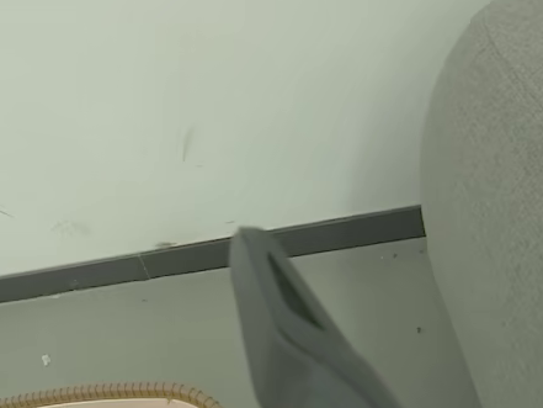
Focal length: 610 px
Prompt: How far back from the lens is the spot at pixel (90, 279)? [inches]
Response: Roughly 29.6 in.

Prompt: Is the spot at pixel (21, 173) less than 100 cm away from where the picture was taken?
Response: Yep.

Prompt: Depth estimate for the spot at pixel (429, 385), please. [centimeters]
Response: Roughly 60.3 cm.

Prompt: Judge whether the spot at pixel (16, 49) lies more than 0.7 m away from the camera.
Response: Nope.

